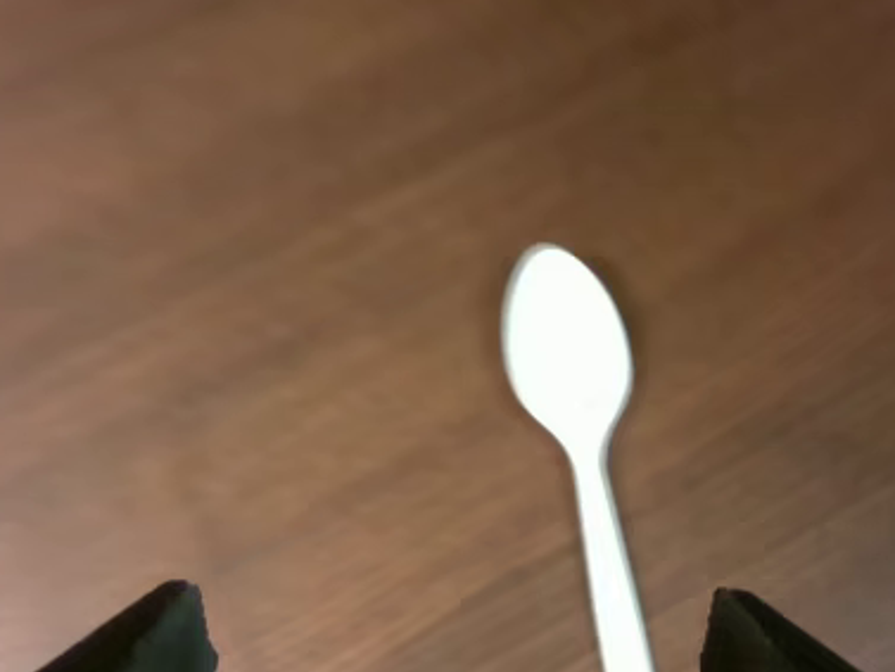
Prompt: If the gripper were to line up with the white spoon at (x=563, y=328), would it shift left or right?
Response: Right.

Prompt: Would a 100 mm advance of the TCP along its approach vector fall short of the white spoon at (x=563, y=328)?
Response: Yes.

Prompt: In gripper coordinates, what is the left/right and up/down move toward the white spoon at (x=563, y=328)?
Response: 35 mm right / 31 mm down.

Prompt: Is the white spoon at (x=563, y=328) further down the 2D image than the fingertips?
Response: No.

